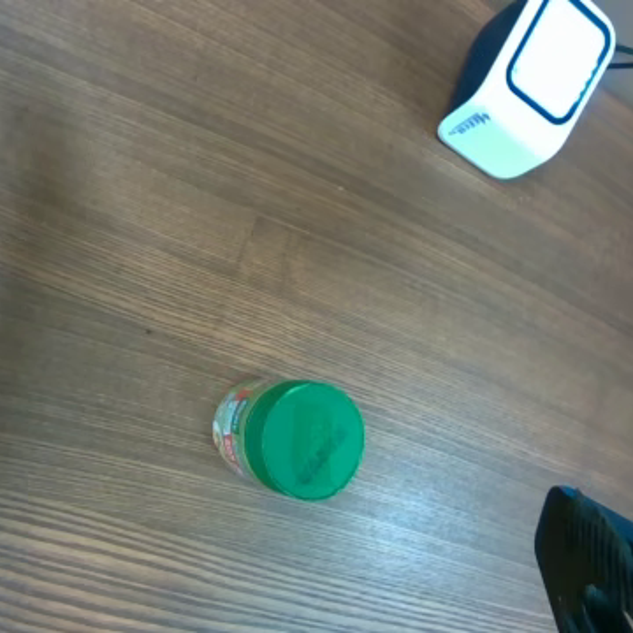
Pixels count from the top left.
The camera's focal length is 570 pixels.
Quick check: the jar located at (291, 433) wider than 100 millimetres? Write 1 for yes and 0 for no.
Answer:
0
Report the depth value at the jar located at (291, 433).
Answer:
Approximately 30.9 centimetres.
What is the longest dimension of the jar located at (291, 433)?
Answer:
It's 9.4 centimetres long.
